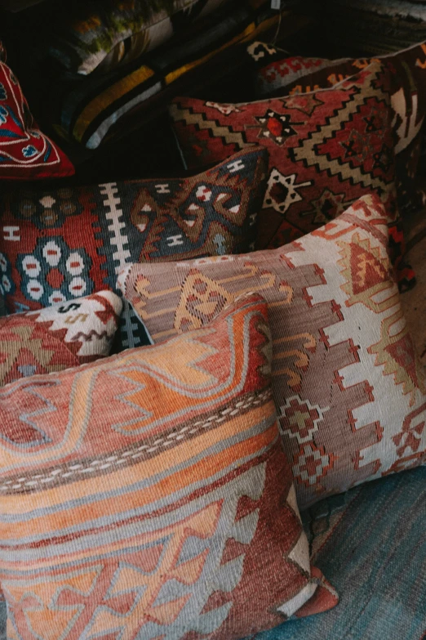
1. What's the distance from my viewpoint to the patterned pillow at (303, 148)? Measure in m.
1.669 meters
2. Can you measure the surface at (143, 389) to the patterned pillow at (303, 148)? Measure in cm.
68.8 centimeters
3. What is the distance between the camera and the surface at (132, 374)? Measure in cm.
123.0 centimeters
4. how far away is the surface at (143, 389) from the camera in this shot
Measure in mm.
1213 millimeters
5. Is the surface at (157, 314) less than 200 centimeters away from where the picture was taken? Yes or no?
yes
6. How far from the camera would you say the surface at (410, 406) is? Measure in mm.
1427 millimeters
